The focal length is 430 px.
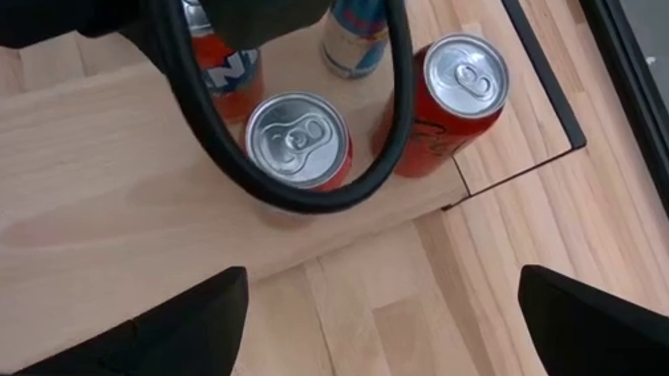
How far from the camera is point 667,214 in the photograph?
44.7cm

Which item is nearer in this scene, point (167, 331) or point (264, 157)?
point (167, 331)

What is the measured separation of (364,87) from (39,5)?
258 mm

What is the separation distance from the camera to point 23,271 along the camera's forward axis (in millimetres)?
308

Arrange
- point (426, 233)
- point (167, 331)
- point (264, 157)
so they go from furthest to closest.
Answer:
point (426, 233), point (264, 157), point (167, 331)

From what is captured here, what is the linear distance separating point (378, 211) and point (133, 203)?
0.19m

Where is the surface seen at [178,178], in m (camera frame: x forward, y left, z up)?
(0.339, 0.121, 0.007)

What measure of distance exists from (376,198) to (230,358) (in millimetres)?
270

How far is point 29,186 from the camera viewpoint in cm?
32.3

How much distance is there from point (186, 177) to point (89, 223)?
77 mm

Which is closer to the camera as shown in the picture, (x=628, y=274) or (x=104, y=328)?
(x=104, y=328)

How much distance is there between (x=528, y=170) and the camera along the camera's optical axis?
429 millimetres

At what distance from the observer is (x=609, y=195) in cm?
44.2

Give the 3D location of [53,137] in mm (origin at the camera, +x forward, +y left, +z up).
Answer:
(334, 213, 38)

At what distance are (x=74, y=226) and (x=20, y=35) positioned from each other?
19.3 cm

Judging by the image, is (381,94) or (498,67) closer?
(498,67)

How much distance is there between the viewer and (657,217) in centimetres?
44.5

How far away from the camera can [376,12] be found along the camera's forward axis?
0.29m

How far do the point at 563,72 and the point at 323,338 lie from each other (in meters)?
0.38

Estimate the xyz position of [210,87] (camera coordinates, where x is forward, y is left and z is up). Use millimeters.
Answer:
(282, 79, 64)

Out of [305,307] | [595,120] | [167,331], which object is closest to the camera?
[167,331]

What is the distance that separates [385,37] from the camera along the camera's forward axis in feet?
1.07

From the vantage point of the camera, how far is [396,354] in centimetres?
37.2
